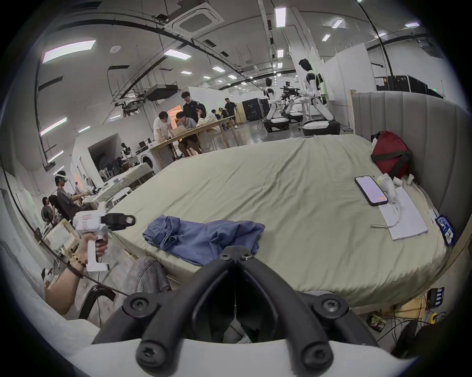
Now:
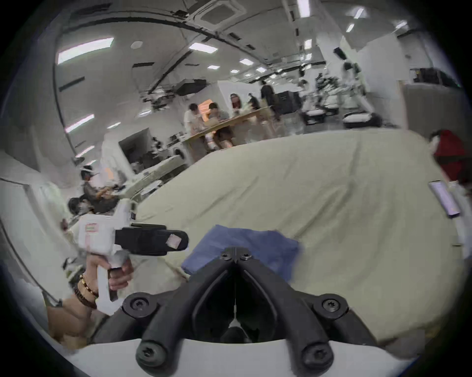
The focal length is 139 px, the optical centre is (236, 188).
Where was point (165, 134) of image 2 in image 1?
[134, 140]
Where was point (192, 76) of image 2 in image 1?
[165, 82]
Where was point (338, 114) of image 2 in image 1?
[301, 122]
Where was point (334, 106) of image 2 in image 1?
[298, 114]
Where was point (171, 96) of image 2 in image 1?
[142, 100]
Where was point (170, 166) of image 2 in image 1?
[138, 173]
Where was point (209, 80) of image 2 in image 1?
[180, 86]
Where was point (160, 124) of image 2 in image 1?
[129, 129]
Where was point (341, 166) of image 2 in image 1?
[274, 170]
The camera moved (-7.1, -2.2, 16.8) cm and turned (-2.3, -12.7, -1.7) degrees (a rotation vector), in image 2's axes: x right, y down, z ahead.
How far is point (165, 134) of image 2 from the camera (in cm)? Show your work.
In image 1: (134, 140)
Lens distortion: too large to triangulate
Depth by eye ~ 656.5 cm
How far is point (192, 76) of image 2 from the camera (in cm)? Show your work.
In image 1: (165, 82)
Lens distortion: too large to triangulate
Depth by eye ~ 580.0 cm
